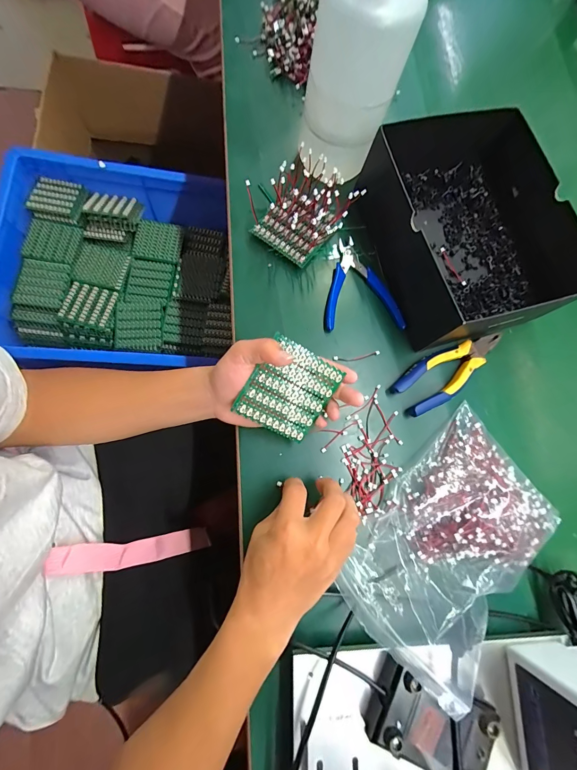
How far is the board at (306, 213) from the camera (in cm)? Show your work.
Opposite edges: (325, 157), (260, 241)
Real size across the line of sight: about 12.6 cm
Apparent size = sqrt((325 - 260)^2 + (241 - 157)^2) = 106 px
Focal length: about 320 px
Distance from the camera = focal length * real size / apparent size = 320 * 12.6 / 106 = 38.0 cm
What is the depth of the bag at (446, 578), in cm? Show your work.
Opposite edges: (529, 481), (380, 646)
Real size across the line of sight: about 22.6 cm
Apparent size = sqrt((529 - 380)^2 + (646 - 481)^2) = 222 px
Distance from the camera = focal length * real size / apparent size = 320 * 22.6 / 222 = 32.6 cm
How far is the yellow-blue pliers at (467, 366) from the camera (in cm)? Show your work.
Opposite edges: (400, 393), (495, 334)
Real size across the line of sight: about 13.1 cm
Apparent size = sqrt((495 - 400)^2 + (393 - 334)^2) = 112 px
Distance from the camera = focal length * real size / apparent size = 320 * 13.1 / 112 = 37.4 cm
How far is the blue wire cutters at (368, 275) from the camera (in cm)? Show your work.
Opposite edges: (333, 245), (332, 330)
Real size across the line of sight: about 10.5 cm
Apparent size = sqrt((333 - 332)^2 + (330 - 245)^2) = 85 px
Distance from the camera = focal length * real size / apparent size = 320 * 10.5 / 85 = 39.5 cm
